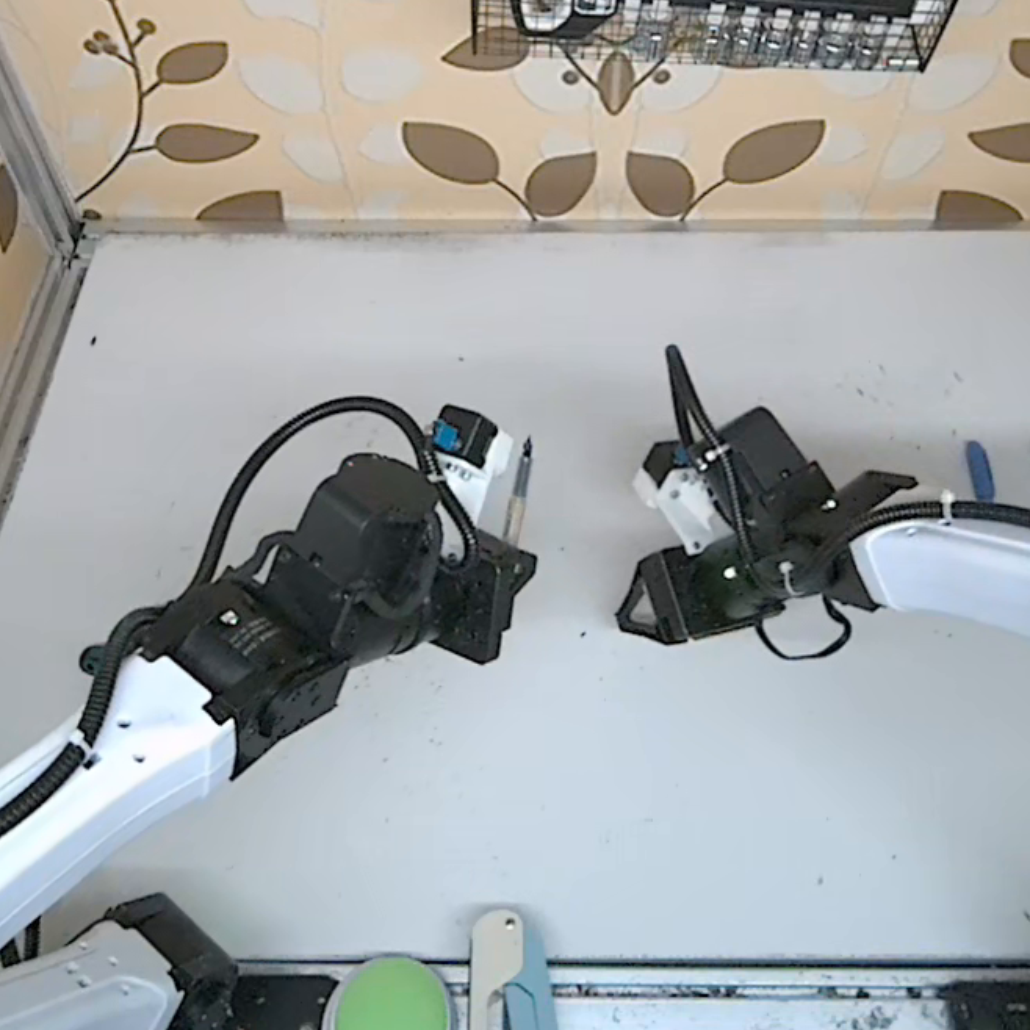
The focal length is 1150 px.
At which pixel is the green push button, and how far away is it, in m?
(390, 1019), 0.739 m
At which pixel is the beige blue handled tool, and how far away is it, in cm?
(496, 938), 76.1 cm
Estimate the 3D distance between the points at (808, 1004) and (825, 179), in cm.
76.4
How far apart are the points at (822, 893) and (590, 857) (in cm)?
16.6
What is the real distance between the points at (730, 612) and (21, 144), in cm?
83.8
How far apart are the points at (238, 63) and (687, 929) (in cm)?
83.4
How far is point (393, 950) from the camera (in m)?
0.790
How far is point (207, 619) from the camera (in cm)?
56.9
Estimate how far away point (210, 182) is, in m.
1.208
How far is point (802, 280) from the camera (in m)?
1.200
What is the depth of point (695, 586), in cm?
83.0
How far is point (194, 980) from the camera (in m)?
0.643
